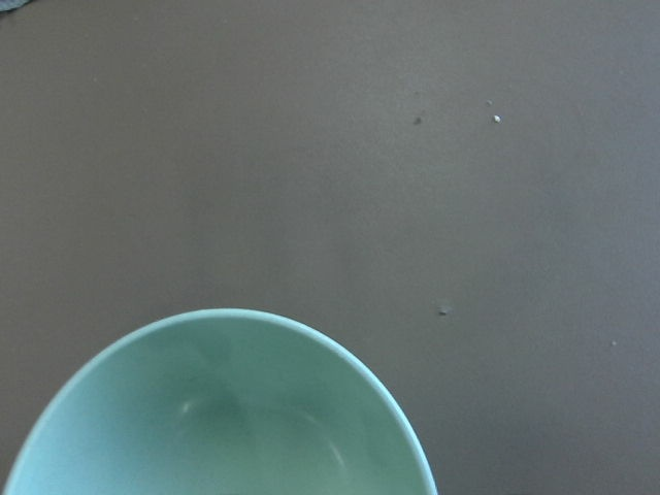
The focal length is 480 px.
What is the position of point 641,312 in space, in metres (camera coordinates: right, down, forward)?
(0.124, 0.027, 0.190)

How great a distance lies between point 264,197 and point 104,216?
82mm

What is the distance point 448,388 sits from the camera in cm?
19.1

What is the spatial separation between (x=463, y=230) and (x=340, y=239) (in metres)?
0.055

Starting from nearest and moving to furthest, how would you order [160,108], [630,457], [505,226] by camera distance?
[630,457], [505,226], [160,108]

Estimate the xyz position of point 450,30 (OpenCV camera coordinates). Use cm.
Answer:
(6.1, -11.1, 24.6)

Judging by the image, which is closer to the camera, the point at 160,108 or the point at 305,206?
the point at 305,206

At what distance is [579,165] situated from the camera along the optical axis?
21.3cm

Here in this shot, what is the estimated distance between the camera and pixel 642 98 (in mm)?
219

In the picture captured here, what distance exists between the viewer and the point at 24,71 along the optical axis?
276mm

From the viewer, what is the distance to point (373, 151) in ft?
0.754

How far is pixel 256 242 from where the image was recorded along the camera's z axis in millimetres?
223

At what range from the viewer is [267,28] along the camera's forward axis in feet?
0.860

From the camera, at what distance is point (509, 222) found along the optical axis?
0.210m

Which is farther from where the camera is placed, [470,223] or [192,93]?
[192,93]

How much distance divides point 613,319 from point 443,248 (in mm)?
72

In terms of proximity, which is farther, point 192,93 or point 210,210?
point 192,93

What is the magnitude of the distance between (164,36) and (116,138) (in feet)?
0.221

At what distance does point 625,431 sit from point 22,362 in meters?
0.258

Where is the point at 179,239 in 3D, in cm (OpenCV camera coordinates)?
(-7.3, -0.3, 22.9)

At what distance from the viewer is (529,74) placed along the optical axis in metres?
0.231

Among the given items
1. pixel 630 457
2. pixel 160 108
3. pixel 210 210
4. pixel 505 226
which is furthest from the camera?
pixel 160 108
